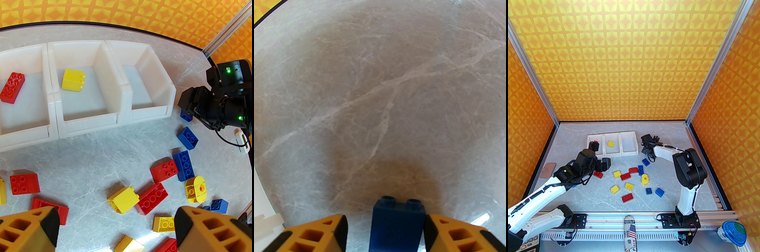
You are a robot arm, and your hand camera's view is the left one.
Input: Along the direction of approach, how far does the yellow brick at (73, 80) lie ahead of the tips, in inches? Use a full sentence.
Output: To be level with the yellow brick at (73, 80), the gripper must still advance 10.1 inches.
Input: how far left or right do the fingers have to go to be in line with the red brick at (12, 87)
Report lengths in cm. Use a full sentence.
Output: Compared with the fingertips, the red brick at (12, 87) sits off to the side by 18.1 centimeters left.
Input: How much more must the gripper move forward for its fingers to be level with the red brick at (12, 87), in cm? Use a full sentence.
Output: The forward distance from the fingertips along the gripper's pointing direction to the red brick at (12, 87) is 22.3 centimeters.
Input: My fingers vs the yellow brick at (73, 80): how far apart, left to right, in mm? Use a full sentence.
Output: The lateral shift required before the jaws line up with the yellow brick at (73, 80) is 60 millimeters left.
